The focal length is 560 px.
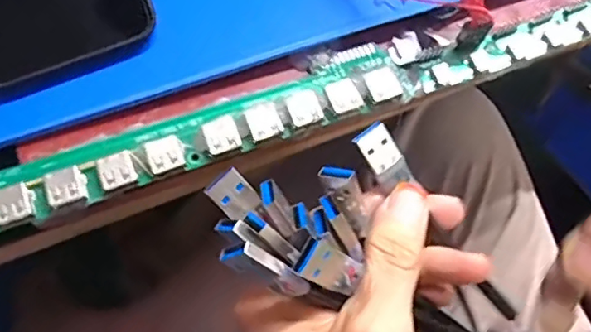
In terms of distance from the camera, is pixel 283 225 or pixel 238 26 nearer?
pixel 283 225

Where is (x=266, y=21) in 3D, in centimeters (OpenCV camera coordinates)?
(-1.3, -6.5, 25.3)

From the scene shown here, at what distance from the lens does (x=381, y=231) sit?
193 mm

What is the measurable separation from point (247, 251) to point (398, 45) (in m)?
0.135

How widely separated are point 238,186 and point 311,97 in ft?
0.230

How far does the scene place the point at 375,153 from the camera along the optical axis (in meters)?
0.199

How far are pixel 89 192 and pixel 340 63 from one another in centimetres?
11.8

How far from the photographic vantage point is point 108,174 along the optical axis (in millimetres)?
220

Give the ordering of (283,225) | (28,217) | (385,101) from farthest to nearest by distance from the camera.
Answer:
(385,101), (28,217), (283,225)

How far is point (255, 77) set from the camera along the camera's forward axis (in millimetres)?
249

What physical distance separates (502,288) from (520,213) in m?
0.055

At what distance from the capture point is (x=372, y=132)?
7.77 inches

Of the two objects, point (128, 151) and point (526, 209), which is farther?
point (526, 209)

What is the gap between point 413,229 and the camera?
0.195 m

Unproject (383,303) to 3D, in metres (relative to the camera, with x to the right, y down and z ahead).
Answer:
(0.028, 0.044, 0.181)

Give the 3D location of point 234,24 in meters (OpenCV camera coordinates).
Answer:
(-0.027, -0.064, 0.252)

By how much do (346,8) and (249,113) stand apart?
2.68 inches

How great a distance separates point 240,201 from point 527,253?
0.933ft

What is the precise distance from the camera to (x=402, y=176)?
0.672ft

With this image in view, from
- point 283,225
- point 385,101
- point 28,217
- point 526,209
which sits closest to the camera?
point 283,225

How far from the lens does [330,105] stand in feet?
0.773

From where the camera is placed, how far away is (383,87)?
0.239 metres
